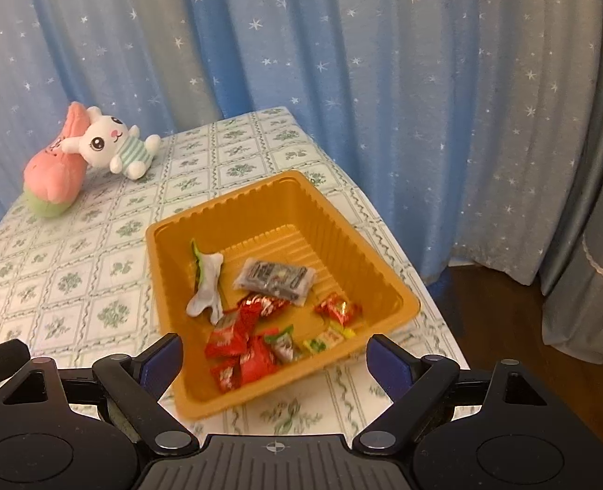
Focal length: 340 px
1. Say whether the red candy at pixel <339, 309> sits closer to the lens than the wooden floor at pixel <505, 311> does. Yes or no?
Yes
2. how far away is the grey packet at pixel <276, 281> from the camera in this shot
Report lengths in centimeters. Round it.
37 centimeters.
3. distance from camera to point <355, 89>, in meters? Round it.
It's roughly 0.82 meters from the lens.
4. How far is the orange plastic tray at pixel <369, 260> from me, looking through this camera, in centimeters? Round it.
Looks like 32 centimeters.
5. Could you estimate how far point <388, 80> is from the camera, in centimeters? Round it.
I'd say 79 centimeters.
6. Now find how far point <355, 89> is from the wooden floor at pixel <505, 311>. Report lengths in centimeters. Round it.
Straight line: 95 centimeters.
